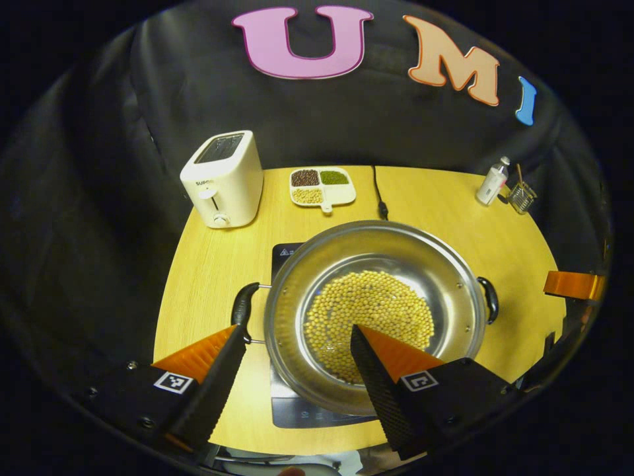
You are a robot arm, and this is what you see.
Camera distance of the wooden table at (x=202, y=264)? (in millimeters) Return JSON. -> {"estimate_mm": 336}
Which has the larger depth value, point (x=362, y=212) or the white toaster at (x=222, y=178)? Return JSON. -> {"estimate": "point (x=362, y=212)"}
Camera-to-steel pot at (x=401, y=252) range? (in millimeters) Return JSON. -> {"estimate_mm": 257}
please estimate depth for point (x=218, y=307)
(in millimeters) Return JSON. -> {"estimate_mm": 285}
Determine whether point (x=401, y=357) is positioned farther from the camera than point (x=197, y=121). Return JSON. -> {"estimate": false}
how far is it the white toaster at (x=222, y=178) to point (x=362, y=212)
(in millimeters) Return JSON. -> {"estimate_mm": 268}
Guess how far point (x=411, y=119) is from the lens. (in millimeters) Return JSON. -> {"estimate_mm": 411}
how much further is point (x=234, y=135) than point (x=218, y=307) from the cam
(in millimeters) Return JSON. -> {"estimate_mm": 96}
